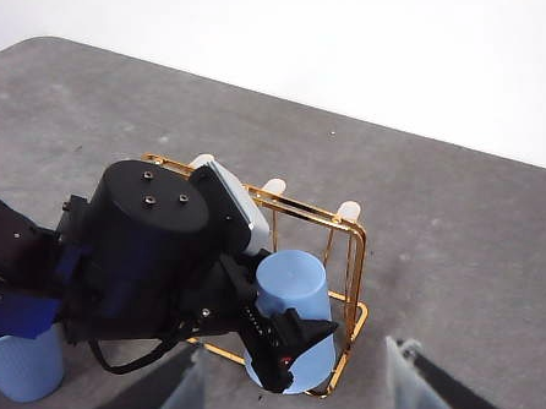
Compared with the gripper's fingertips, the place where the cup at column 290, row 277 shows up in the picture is higher.
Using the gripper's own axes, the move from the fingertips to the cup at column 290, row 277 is 11 mm left, 71 mm down and 214 mm forward.
